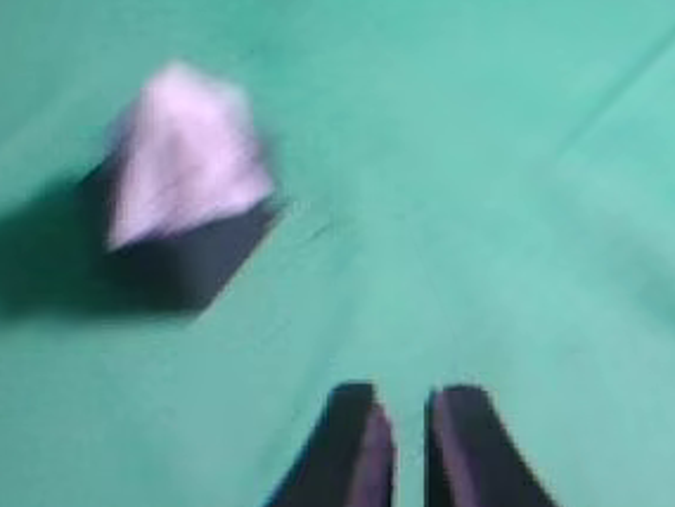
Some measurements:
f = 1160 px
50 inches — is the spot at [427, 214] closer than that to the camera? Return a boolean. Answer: true
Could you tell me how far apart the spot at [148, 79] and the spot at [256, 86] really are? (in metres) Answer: about 0.060 metres
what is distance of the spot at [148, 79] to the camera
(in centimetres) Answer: about 63.4 centimetres
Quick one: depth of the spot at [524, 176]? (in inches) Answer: about 22.8 inches
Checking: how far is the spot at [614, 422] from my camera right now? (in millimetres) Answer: about 499 millimetres
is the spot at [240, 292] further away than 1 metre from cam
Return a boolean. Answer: false
